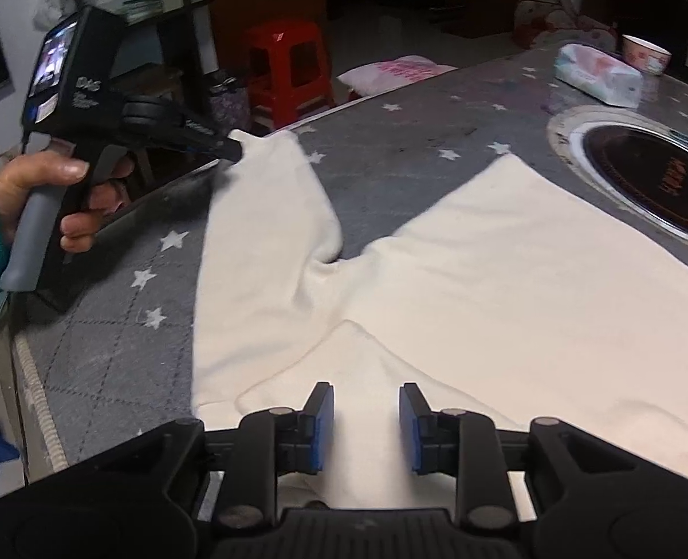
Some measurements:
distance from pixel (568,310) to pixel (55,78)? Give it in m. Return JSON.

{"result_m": 0.339}

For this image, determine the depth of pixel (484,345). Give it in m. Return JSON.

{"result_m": 0.216}

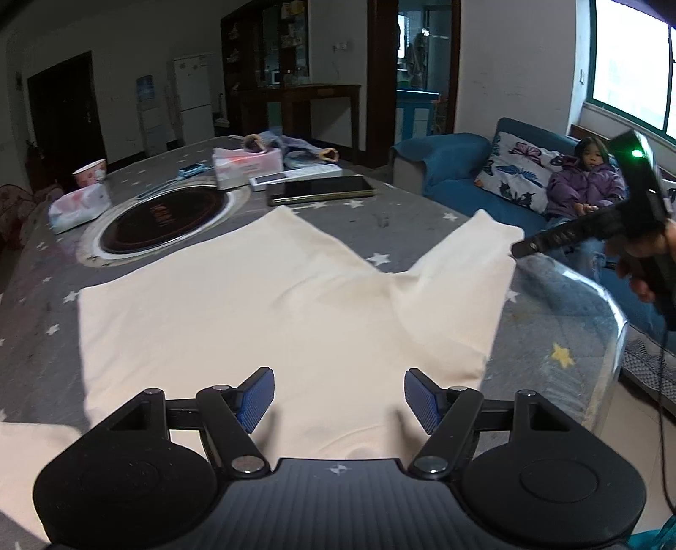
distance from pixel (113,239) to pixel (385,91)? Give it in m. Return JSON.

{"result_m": 2.561}

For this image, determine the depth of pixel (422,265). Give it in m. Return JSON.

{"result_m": 0.293}

